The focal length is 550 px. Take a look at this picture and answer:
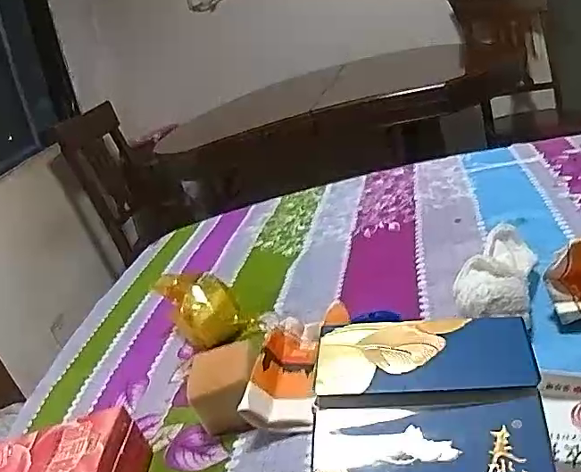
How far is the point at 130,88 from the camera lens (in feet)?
8.201

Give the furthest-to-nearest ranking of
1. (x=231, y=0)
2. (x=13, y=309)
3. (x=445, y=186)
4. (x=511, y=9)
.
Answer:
(x=231, y=0)
(x=511, y=9)
(x=13, y=309)
(x=445, y=186)

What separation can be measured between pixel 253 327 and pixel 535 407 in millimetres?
314

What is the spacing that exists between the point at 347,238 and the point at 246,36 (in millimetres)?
2054

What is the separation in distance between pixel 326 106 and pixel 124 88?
1591mm

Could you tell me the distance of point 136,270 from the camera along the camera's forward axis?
2.228 feet

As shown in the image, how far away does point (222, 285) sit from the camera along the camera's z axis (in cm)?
42.3

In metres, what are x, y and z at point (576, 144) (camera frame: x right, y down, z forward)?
(0.337, -0.126, 0.602)

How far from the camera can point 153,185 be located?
2.262 m

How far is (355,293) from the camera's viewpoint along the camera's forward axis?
413 millimetres

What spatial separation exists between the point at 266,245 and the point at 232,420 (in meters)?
0.292

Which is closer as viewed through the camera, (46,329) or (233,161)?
(233,161)

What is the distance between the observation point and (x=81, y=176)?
196.2 cm

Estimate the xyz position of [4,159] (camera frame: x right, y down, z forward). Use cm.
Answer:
(-105.9, -33.1, 180.8)

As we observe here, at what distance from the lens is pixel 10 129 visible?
188.3 centimetres

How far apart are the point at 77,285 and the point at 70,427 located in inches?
70.45

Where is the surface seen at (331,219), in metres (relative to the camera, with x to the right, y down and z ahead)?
(0.043, -0.017, 0.586)

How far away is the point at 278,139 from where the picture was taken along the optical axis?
4.237 feet

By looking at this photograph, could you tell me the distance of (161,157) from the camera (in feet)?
4.792

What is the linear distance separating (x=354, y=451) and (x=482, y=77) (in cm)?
128.7

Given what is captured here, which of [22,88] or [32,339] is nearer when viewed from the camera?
[32,339]

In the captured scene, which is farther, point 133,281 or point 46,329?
point 46,329

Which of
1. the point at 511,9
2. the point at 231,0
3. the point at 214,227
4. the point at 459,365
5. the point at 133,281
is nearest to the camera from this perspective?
the point at 459,365
